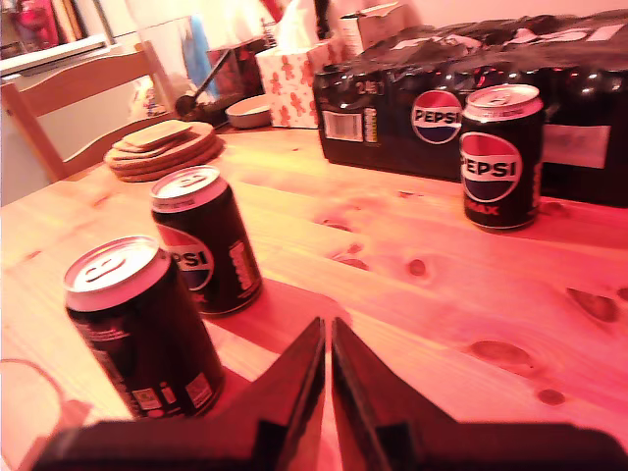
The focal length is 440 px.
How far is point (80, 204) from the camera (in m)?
0.679
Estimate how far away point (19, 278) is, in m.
0.513
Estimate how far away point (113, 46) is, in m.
1.986
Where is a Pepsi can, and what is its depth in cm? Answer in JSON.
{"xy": [197, 218], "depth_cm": 32.3}
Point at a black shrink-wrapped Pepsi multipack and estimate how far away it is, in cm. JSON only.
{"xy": [389, 103], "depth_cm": 50.9}
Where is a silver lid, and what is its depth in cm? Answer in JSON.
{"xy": [121, 269], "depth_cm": 24.5}
